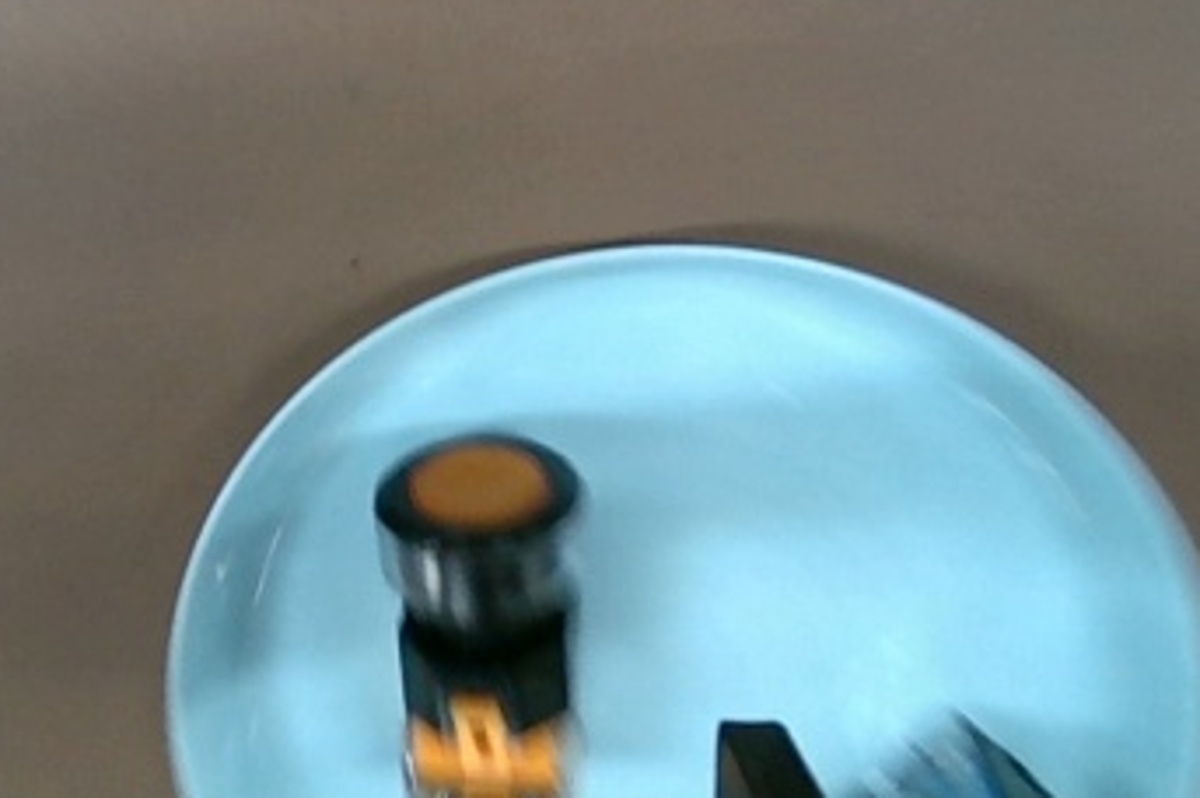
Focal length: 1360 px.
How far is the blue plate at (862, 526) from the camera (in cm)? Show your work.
Real size ≈ 18.5 cm
Opposite edges: (179, 776), (1172, 520)
Size in pixels = √((1172 − 179)² + (776 − 520)²) = 1025 px
Depth = focal length × real size ÷ size in pixels = 1360 × 18.5 ÷ 1025 = 24.5 cm
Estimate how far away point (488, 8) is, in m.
0.233
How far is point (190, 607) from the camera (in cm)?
25.2
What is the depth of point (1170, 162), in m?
0.224
